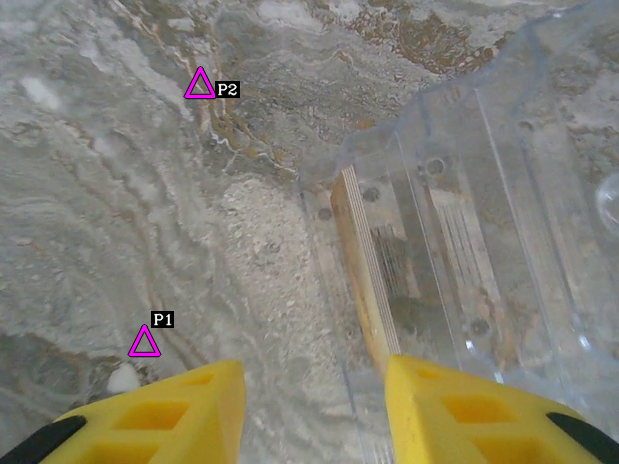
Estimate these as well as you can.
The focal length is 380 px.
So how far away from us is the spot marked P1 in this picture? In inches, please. 8 inches.
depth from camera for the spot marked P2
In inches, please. 8 inches.
